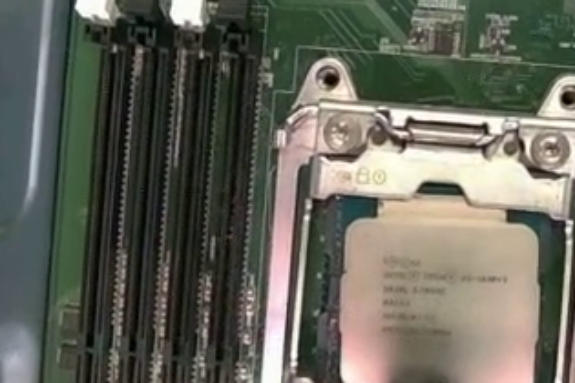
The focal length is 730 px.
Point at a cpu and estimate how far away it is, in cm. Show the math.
Pixel: (440, 294)
Edge pixels: (339, 290), (539, 306)
Size in pixels = sqrt((539 - 339)^2 + (306 - 290)^2) = 201 px
Real size ≈ 4.4 cm
Distance = focal length * real size / size in pixels = 730 * 4.4 / 201 = 16.0 cm
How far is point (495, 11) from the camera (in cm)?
16.9
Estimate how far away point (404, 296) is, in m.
0.161
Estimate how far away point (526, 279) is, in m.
0.160
